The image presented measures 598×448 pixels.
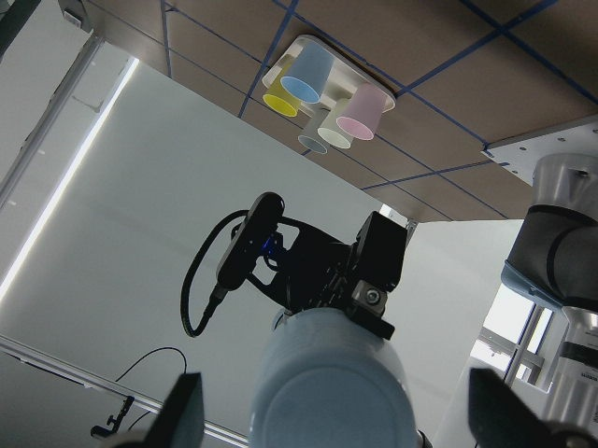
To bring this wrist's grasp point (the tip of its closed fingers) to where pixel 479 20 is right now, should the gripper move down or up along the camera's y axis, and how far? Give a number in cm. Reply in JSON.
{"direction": "up", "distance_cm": 30.9}

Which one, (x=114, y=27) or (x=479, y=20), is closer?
(x=479, y=20)

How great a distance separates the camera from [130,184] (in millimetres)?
2311

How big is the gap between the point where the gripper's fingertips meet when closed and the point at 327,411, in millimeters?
29

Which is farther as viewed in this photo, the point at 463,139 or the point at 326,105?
the point at 326,105

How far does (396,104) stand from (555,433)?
77.6 cm

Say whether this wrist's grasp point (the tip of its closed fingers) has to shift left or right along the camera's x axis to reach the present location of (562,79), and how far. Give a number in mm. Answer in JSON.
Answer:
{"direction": "right", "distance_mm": 325}

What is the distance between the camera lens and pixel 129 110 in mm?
2310

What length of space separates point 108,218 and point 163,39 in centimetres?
147.0

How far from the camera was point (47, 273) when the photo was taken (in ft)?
7.30

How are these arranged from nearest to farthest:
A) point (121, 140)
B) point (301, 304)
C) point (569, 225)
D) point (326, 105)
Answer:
1. point (301, 304)
2. point (569, 225)
3. point (326, 105)
4. point (121, 140)

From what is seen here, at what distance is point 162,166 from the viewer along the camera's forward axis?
7.689ft

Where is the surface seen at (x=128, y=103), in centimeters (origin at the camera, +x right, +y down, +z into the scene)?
(-94.2, -63.2, 231.0)

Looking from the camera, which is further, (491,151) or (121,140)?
(121,140)

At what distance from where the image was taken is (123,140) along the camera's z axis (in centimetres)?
230.5

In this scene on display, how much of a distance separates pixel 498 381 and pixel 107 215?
2.42m

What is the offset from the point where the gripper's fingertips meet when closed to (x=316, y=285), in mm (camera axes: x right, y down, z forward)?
(-2, -12, 165)

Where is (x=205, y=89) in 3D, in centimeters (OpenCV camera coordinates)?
(-29.5, -39.2, 128.1)

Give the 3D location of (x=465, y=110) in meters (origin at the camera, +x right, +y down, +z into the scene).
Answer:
(0.275, -0.189, 0.736)

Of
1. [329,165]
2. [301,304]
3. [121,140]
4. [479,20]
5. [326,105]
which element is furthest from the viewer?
[121,140]

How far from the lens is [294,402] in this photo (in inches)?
7.14

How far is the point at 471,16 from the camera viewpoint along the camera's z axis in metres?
0.53

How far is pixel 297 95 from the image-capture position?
80.0 centimetres

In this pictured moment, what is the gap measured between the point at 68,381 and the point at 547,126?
137.3 centimetres

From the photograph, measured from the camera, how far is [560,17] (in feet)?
1.54

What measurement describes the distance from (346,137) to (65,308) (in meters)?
1.99

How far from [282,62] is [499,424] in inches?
33.45
